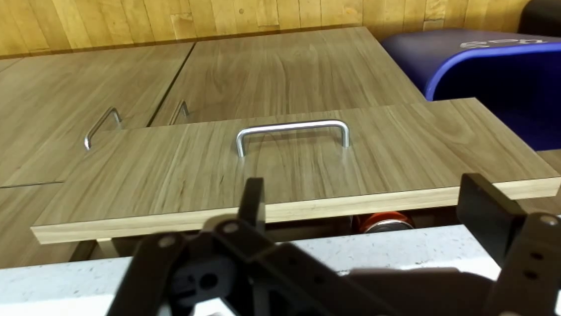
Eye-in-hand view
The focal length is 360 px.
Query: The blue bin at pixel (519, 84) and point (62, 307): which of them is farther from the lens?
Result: the blue bin at pixel (519, 84)
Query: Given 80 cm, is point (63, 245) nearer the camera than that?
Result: yep
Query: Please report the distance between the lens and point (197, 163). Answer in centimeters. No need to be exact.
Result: about 36 cm
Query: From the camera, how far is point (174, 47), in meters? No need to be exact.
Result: about 0.92 m
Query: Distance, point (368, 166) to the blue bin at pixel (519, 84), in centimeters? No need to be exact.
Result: about 63 cm
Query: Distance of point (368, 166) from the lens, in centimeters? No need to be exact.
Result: about 32 cm
